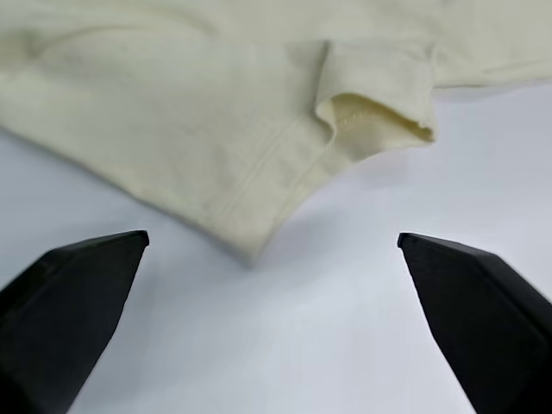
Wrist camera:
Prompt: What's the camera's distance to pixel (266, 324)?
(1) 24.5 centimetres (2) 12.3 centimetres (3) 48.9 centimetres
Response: 2

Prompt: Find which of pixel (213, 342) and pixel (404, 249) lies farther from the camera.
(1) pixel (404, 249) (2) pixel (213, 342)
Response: 2

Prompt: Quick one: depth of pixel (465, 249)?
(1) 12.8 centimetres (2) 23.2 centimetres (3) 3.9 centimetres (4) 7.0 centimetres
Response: 4

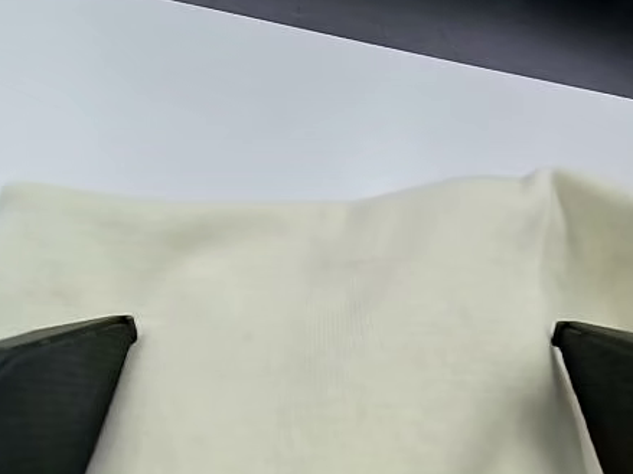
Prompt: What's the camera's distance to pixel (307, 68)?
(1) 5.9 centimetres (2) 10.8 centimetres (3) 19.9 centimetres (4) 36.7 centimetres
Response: 3

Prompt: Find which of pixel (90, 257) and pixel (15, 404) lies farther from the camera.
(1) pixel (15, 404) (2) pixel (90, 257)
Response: 2

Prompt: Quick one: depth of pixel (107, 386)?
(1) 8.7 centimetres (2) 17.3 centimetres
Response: 1

